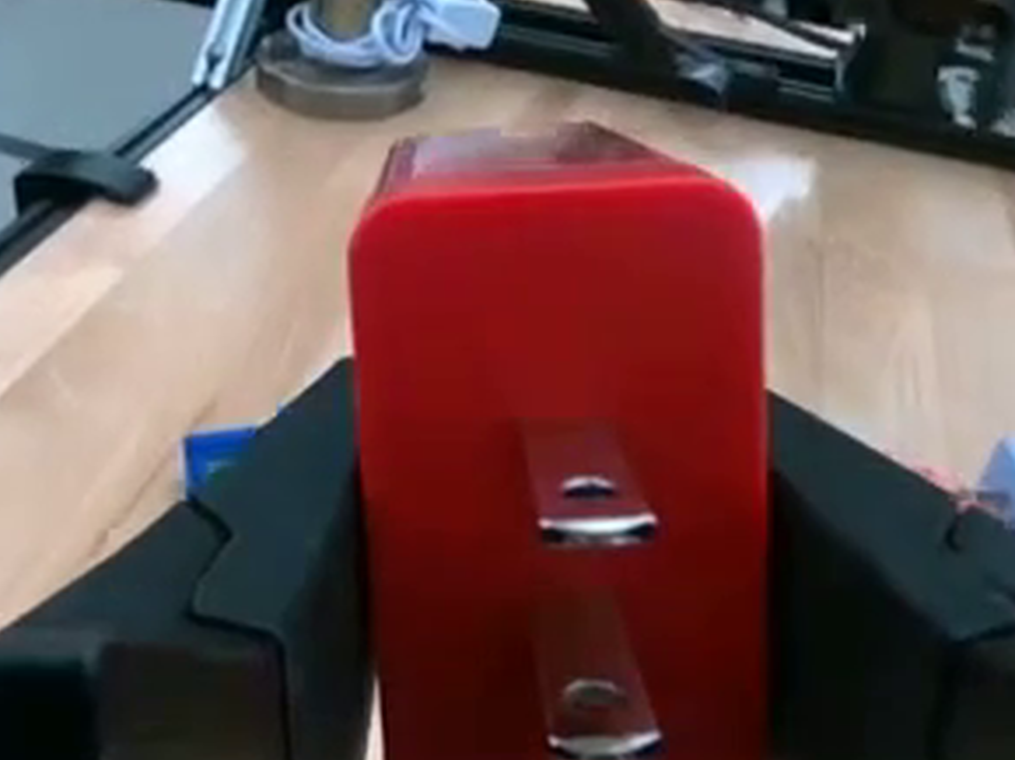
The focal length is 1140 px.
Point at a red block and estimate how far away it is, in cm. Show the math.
Position in the image: (551, 257)
Opposite edges: (362, 476), (764, 467)
Size in the image = √((764 - 362)² + (476 - 467)²) = 402 px
True size ≈ 2.8 cm
Depth = focal length × true size / size in the image = 1140 × 2.8 / 402 = 7.9 cm
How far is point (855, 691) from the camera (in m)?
0.07
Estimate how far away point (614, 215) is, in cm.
7.5
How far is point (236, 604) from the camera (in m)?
0.06
